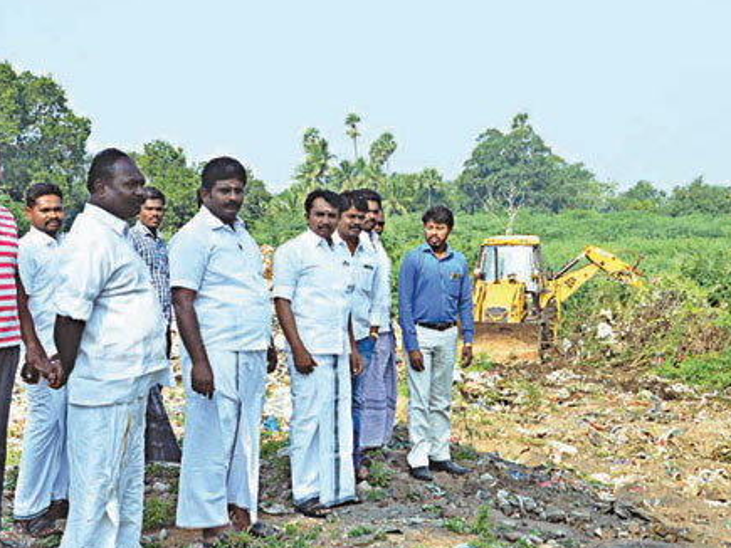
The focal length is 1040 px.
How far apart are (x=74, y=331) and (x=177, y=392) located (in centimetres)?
720

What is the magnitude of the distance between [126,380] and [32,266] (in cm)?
152

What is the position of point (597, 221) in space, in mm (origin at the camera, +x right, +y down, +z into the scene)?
(10929, -2488, 48503)

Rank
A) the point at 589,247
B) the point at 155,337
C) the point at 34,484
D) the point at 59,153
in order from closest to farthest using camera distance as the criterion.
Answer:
the point at 155,337
the point at 34,484
the point at 589,247
the point at 59,153

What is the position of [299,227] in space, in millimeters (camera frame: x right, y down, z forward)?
(-2240, -1575, 35975)

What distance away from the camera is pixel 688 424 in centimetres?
989

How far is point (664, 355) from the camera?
13.3 meters

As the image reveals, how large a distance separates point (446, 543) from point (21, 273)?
2.63 metres

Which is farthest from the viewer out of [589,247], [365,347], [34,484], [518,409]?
[589,247]

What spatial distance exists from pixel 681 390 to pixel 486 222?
33278 millimetres

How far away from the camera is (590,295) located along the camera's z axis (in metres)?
15.4

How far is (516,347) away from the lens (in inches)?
543

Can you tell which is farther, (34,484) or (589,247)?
(589,247)

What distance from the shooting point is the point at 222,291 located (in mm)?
5268

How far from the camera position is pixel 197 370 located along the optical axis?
16.6ft

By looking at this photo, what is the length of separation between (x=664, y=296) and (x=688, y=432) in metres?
5.02

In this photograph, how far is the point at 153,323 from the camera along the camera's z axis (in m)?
4.40

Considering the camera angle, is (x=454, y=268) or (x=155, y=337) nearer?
(x=155, y=337)

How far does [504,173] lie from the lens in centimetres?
7973

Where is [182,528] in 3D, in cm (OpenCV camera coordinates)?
(-93, 129, 526)

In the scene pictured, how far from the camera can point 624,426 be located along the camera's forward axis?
9.86 m

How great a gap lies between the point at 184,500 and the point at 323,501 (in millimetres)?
974

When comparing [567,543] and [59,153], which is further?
[59,153]
